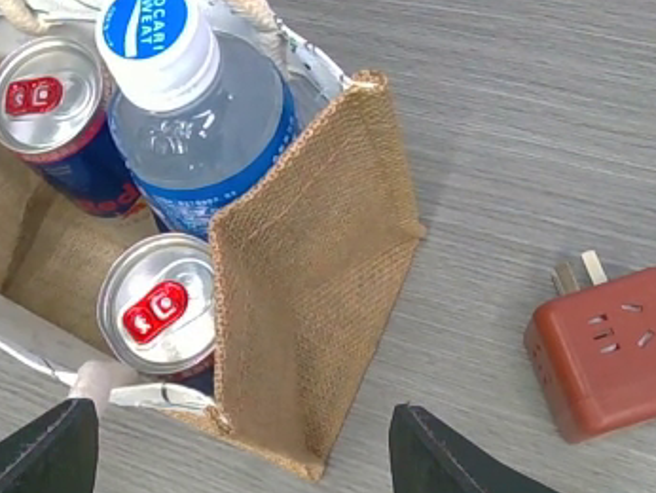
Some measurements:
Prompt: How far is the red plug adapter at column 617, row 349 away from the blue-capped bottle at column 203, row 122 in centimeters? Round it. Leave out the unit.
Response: 19

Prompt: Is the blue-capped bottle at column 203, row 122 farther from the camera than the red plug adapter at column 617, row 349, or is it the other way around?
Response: red plug adapter

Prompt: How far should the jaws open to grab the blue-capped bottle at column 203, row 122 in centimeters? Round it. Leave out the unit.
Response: 7

